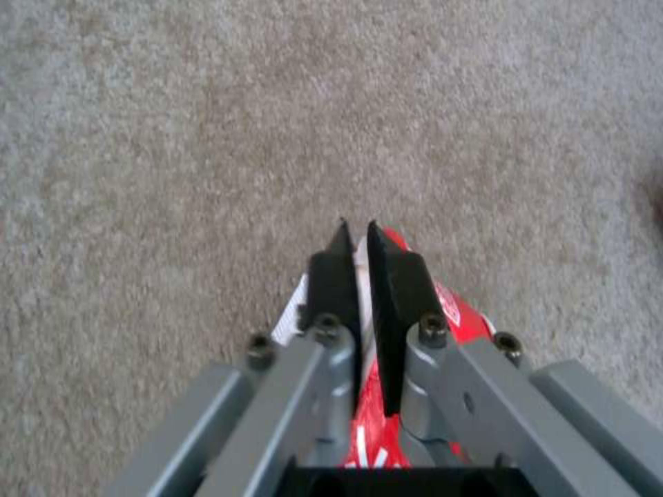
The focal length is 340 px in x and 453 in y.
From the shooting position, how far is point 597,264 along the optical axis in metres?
0.227

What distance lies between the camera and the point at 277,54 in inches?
8.62

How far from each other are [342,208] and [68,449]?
0.157 meters

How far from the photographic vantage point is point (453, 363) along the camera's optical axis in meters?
0.084

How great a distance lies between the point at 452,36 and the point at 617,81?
0.153 meters

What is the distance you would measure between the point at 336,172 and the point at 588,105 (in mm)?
218

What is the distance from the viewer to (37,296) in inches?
6.21

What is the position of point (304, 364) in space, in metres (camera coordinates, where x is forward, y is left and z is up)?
(0.080, 0.006, -0.021)

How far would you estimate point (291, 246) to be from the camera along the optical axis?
0.619 ft

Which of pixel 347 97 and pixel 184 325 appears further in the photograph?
pixel 347 97

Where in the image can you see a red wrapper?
[456, 313]

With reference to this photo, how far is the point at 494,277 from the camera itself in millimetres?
209

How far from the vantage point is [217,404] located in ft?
0.240

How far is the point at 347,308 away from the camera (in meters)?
0.104

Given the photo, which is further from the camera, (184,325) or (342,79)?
(342,79)

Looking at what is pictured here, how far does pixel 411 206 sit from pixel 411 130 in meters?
0.043

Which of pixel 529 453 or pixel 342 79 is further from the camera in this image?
pixel 342 79

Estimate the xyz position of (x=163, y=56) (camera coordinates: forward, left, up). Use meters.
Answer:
(0.202, 0.102, 0.088)
